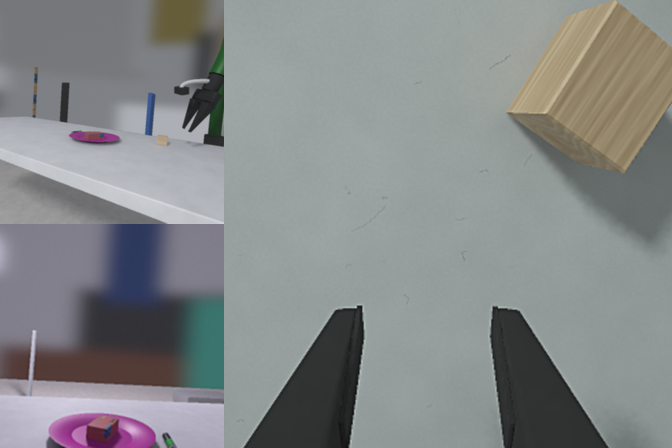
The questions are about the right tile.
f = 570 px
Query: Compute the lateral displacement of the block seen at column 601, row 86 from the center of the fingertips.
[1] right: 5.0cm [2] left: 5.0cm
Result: 1
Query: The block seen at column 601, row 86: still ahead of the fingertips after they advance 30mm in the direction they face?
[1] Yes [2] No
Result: 1
